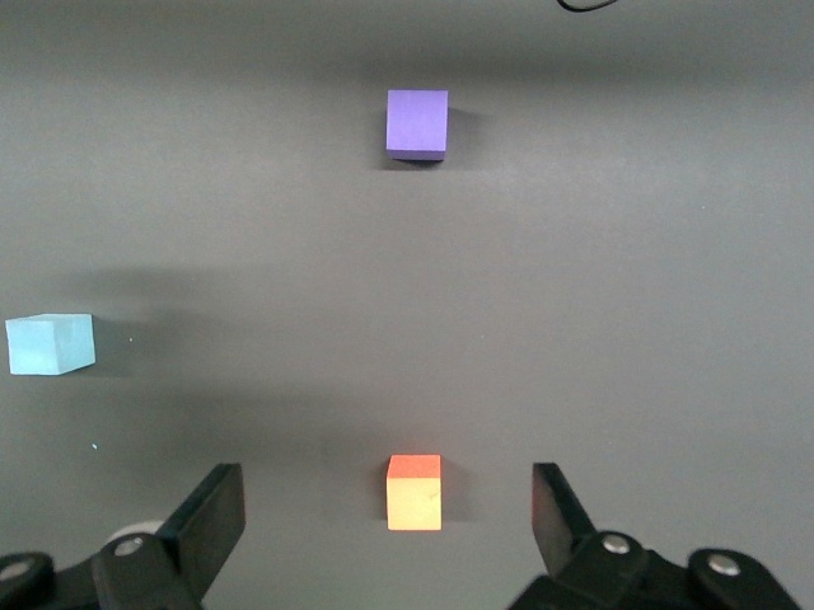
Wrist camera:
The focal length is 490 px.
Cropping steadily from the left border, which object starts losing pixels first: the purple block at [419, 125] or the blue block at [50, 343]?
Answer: the blue block
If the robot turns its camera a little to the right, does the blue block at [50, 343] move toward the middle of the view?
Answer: no
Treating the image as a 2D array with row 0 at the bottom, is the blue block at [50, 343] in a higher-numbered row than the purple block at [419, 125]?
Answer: no
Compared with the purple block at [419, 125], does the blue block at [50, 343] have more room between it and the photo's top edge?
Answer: yes
